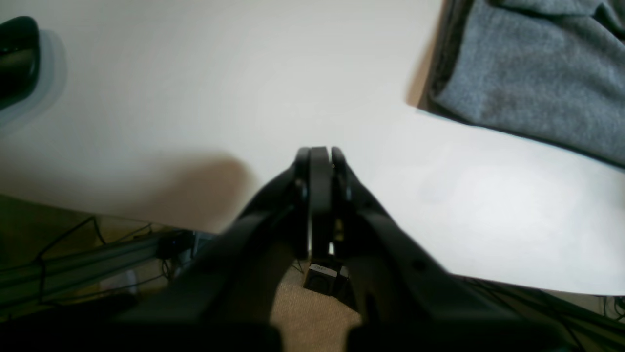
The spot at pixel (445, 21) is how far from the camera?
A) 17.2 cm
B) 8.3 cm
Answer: A) 17.2 cm
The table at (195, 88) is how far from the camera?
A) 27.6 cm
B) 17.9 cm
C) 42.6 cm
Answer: B) 17.9 cm
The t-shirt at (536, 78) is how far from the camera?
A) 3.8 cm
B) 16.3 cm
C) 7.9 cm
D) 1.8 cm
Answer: B) 16.3 cm
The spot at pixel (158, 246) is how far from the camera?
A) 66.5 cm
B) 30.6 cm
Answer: A) 66.5 cm
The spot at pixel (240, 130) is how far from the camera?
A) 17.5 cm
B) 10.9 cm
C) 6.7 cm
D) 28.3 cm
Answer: A) 17.5 cm
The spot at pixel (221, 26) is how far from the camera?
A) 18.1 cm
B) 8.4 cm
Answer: A) 18.1 cm
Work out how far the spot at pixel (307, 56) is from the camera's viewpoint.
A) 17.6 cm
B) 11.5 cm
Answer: A) 17.6 cm
